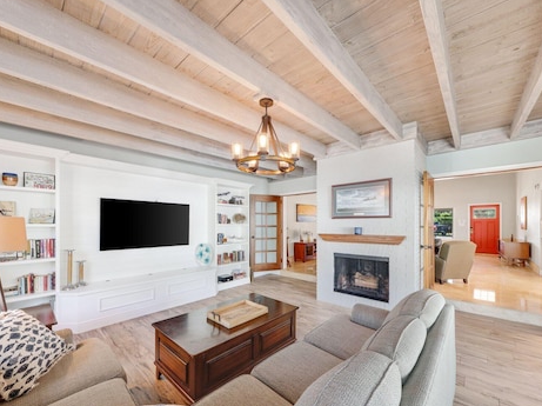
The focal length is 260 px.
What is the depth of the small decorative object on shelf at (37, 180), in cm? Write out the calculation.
Opposite edges: (23, 179), (55, 182)
Real size ≈ 38.6 cm
Apparent size = √((55 - 23)² + (182 - 179)²) = 32 px
Distance from the camera = focal length · real size / apparent size = 260 · 38.6 / 32 = 313.6 cm
